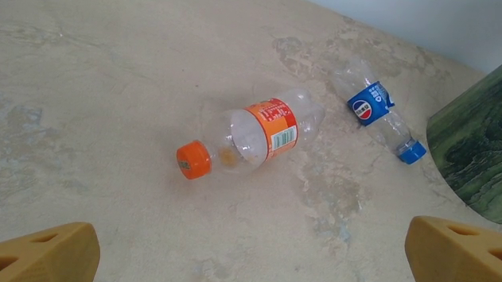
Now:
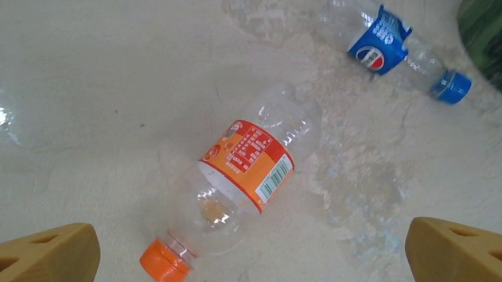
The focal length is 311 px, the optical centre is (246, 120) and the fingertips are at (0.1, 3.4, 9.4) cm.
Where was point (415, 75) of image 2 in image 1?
[389, 130]
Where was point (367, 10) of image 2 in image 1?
[368, 78]
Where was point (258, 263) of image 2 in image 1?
[246, 203]
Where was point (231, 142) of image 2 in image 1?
[263, 104]
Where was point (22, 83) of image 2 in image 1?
[128, 28]
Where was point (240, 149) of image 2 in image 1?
[269, 109]
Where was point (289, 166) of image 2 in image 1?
[294, 136]
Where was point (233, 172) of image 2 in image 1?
[261, 118]
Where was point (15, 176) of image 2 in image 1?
[103, 77]
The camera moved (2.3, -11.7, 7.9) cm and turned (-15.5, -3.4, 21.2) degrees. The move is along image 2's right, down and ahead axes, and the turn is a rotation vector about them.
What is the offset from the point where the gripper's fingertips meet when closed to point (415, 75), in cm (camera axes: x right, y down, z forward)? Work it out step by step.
In image 1: (389, 130)
Lens distortion: small
Without the rotation = (389, 130) rotated by (15.5, 3.4, -21.2) degrees = (397, -16)
Parallax in y = -16 - 75 = -91 px
Pixels from centre = -16 - 120 = -136 px
Depth = (focal length * move down - pixels from centre * move ahead) / parallax = (311 * (-11.7) - (-136) * 7.9) / (-91) = (-3638.7 - (-1074.4)) / (-91) = -2564.3 / (-91) = 28.2 cm
Right of the camera ~ 15.5 cm
Down from the camera ~ -4.1 cm
From the fingertips = (right, down, depth) - fingertips = (15.5, -4.1, 28.2) - (0.1, 3.4, 9.4) = (15.4, -7.5, 18.8) cm
Would closing now pinch that exact spot? no
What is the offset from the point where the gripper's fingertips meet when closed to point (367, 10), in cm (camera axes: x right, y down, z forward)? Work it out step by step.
In image 1: (368, 78)
Lens distortion: small
Without the rotation = (368, 78) rotated by (15.5, 3.4, -21.2) degrees = (360, -66)
Parallax in y = -66 - 10 = -76 px
Pixels from centre = -66 - 120 = -186 px
Depth = (focal length * move down - pixels from centre * move ahead) / parallax = (311 * (-11.7) - (-186) * 7.9) / (-76) = (-3638.7 - (-1469.4)) / (-76) = -2169.3 / (-76) = 28.5 cm
Right of the camera = (x - centre x) * depth / focal length = (367 - 246) * 28.5 / 311 = 11.1 cm
Down from the camera = (y - centre y) * depth / focal length = (10 - 120) * 28.5 / 311 = -10.1 cm
From the fingertips = (right, down, depth) - fingertips = (11.1, -10.1, 28.5) - (0.1, 3.4, 9.4) = (11.0, -13.5, 19.1) cm
Would closing now pinch that exact spot? no
